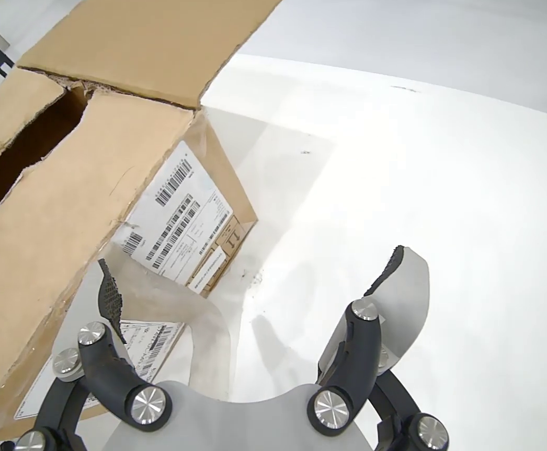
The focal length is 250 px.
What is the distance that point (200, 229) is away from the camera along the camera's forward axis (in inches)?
8.44

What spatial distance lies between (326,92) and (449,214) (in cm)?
22.1

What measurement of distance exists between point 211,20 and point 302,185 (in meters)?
0.180

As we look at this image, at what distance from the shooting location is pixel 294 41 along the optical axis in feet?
4.937

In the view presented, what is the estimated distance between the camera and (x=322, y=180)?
30.8cm

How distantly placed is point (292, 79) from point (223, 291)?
318mm

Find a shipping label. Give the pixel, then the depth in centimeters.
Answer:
[185,214], 18.9 centimeters

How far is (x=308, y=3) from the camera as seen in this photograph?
1625 mm

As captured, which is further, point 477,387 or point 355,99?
point 355,99

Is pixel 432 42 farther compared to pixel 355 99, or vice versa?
pixel 432 42

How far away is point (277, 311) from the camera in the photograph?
0.258 m

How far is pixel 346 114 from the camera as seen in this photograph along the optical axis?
0.338 metres

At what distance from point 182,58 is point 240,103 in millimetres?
216

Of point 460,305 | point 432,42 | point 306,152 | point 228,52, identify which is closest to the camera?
point 228,52

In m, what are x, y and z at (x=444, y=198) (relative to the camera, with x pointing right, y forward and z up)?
(0.173, 0.275, 0.026)

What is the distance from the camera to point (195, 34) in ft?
0.613

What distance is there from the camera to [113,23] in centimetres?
22.4

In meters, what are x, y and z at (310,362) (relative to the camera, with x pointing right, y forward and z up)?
(0.031, 0.235, -0.133)
